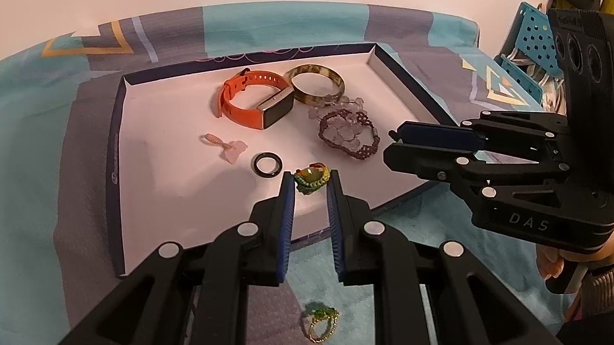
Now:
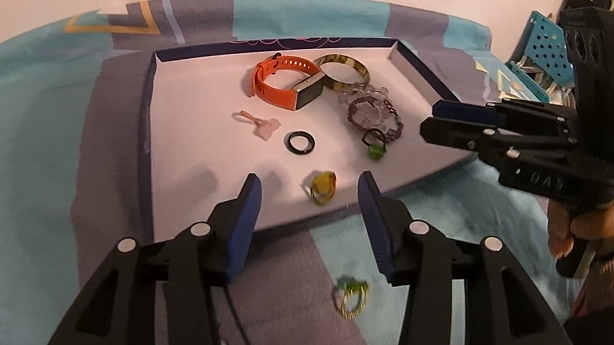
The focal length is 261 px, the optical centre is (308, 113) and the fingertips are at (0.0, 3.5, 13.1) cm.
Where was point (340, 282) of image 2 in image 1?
[309, 308]
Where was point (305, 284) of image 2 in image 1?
[273, 309]
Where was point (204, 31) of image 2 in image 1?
[176, 47]
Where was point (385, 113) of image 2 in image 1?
[358, 127]
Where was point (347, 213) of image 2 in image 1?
[316, 239]
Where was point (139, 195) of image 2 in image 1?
[107, 224]
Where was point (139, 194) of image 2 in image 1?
[107, 223]
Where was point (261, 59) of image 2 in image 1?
[229, 76]
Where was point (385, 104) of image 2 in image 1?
[359, 116]
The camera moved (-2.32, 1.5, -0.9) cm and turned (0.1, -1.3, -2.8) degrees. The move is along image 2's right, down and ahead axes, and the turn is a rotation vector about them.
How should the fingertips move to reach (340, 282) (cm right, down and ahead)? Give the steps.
In image 1: (309, 308)
Lens distortion: too large to triangulate
Depth by eye ≈ 13.7 cm
Right of the camera ≈ 2.0 cm
Down from the camera ≈ 10.6 cm
From the fingertips = (right, down, depth) − fingertips = (2.0, 10.6, 13.7) − (0.0, 3.5, 13.1) = (2.0, 7.1, 0.6) cm
Is that point where the fingertips would close? no
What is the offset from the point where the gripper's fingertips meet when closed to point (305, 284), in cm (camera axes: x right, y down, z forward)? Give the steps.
In image 1: (273, 309)
Lens distortion: too large to triangulate
Depth by eye ≈ 13.4 cm
Right of the camera ≈ -0.2 cm
Down from the camera ≈ 10.4 cm
From the fingertips = (right, down, depth) − fingertips = (-0.2, 10.4, 13.4) − (0.0, 3.5, 13.1) = (-0.2, 6.9, 0.3) cm
Is that point where the fingertips would close? no
